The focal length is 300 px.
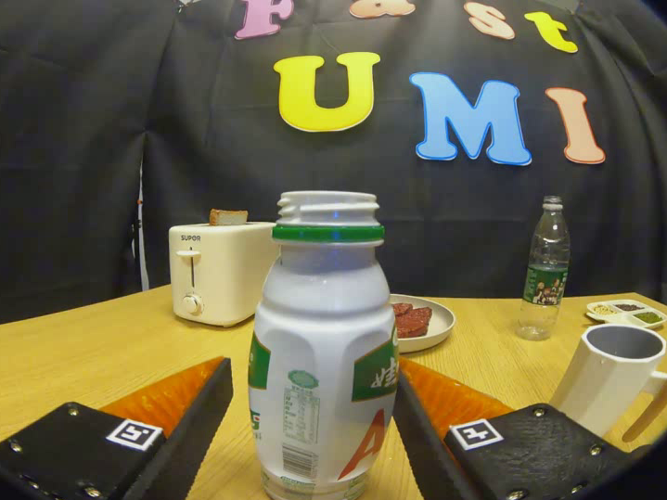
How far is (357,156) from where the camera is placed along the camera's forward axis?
2.547 feet

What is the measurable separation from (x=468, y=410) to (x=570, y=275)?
0.896 m

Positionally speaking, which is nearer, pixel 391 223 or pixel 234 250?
pixel 234 250

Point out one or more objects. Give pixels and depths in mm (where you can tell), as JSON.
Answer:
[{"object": "cream toaster", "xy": [216, 273], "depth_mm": 388}, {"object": "white plastic bottle", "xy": [322, 359], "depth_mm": 95}, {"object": "clear water bottle", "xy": [545, 273]}, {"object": "white cup", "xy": [614, 375]}, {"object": "wooden table", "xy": [36, 359]}]

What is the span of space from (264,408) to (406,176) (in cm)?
75.4

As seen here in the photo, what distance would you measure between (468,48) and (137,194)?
3.848 ft

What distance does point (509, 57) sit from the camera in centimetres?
66.2

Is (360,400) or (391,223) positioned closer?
(360,400)

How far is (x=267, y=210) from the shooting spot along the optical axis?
0.813m

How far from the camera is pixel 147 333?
0.351 meters

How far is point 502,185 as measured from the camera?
725mm

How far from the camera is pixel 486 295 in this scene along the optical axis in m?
0.761

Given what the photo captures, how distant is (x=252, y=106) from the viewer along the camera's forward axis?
794 millimetres

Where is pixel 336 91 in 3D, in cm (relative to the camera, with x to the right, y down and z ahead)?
(1.5, -52.2, 76.7)

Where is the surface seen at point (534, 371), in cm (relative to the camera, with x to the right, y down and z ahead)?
(22.6, 15.5, 25.8)

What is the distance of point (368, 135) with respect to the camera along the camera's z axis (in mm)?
767

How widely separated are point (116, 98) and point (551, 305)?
3.797ft

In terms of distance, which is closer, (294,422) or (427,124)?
(294,422)
